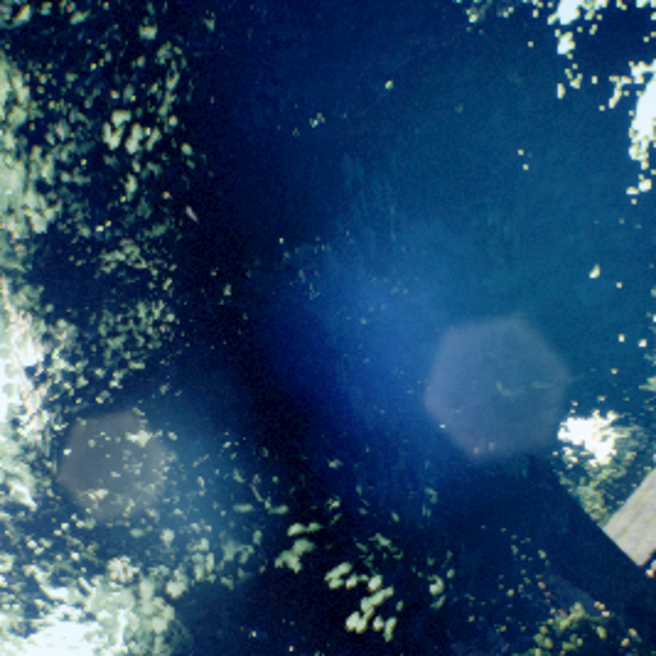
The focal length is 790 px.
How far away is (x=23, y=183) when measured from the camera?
1097 centimetres

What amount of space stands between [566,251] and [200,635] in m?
11.1

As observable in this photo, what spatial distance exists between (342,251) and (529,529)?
5800 millimetres

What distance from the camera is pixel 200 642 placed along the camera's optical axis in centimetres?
1682

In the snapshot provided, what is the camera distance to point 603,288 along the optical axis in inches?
359

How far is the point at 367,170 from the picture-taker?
45.1ft

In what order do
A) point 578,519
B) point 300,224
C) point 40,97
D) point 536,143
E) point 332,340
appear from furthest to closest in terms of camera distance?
point 578,519 → point 536,143 → point 300,224 → point 40,97 → point 332,340

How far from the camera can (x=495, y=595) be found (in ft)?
42.9

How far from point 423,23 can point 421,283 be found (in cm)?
1289

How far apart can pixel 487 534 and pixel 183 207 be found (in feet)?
23.1

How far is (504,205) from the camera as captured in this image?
1436 cm

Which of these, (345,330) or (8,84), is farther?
(8,84)

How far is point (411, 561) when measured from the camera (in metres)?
12.4

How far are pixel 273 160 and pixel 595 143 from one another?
18.8 feet

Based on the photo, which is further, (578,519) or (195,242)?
(578,519)

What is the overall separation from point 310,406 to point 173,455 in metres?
3.04

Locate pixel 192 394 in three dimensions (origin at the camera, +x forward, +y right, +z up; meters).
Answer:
(11.75, -2.08, -1.03)

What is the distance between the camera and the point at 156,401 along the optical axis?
450 inches

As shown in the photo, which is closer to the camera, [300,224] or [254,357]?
[254,357]

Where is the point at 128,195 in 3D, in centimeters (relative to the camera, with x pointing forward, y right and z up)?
(1303, -329, 211)

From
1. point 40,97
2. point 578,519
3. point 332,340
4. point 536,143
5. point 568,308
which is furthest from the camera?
point 578,519

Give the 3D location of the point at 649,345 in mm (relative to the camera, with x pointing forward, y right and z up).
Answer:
(15714, 6149, -418)

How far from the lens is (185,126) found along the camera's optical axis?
39.5 feet
